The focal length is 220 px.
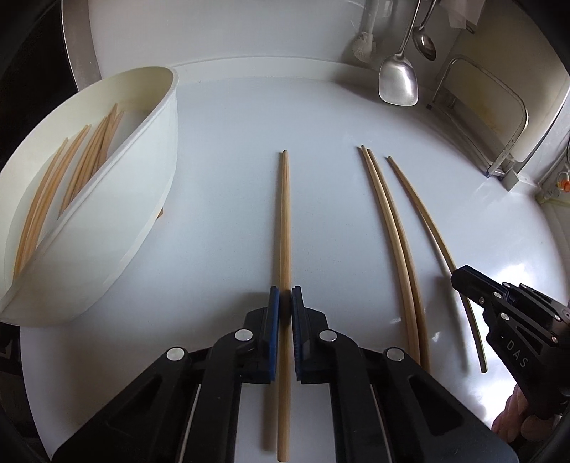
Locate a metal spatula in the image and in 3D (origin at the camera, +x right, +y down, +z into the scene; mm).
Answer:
(398, 81), at (185, -254, 252)

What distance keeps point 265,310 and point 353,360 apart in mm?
50

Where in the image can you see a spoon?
(425, 43)

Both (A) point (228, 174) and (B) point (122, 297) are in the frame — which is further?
(A) point (228, 174)

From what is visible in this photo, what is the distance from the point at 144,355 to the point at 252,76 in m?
0.400

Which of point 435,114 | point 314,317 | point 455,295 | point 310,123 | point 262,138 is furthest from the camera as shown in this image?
point 435,114

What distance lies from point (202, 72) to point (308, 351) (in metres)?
0.400

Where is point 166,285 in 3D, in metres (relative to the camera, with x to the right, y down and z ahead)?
(-0.077, 0.030, 0.124)

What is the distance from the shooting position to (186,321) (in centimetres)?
11.5

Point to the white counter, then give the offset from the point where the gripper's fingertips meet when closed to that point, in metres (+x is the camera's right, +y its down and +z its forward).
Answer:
(221, 170), offset (-0.054, -0.093, 0.046)

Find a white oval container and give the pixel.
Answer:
(134,199)

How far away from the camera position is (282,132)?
0.212 meters

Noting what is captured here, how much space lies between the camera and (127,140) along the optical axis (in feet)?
0.240

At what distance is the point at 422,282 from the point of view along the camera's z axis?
14.3cm

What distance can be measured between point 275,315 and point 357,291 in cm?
6.6

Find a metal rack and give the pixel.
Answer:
(498, 117)

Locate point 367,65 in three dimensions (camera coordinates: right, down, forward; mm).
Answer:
(155, -323, 294)

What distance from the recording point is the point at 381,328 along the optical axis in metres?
0.124

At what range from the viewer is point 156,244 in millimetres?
137

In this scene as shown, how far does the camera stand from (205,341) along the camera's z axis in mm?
111

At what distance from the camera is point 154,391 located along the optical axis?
0.048 metres

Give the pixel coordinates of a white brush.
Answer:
(362, 44)
